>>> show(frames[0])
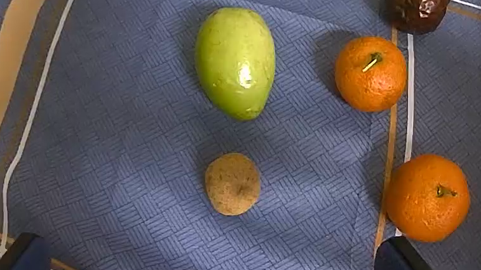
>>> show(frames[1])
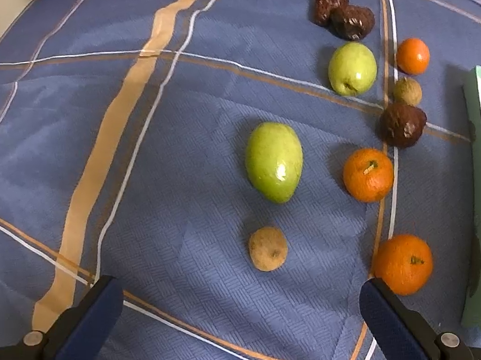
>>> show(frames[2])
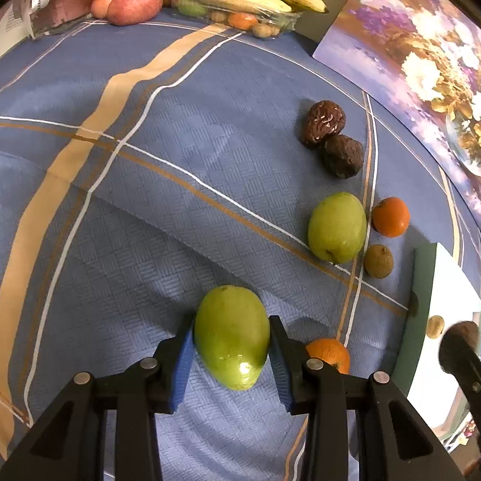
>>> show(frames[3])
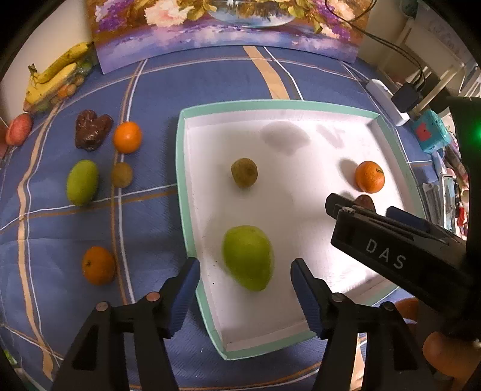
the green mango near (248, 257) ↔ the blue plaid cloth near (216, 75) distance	25 centimeters
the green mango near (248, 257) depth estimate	12 centimeters
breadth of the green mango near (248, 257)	4 centimeters
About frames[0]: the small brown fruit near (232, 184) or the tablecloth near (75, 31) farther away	the tablecloth
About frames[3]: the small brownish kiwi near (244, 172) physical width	2 centimeters
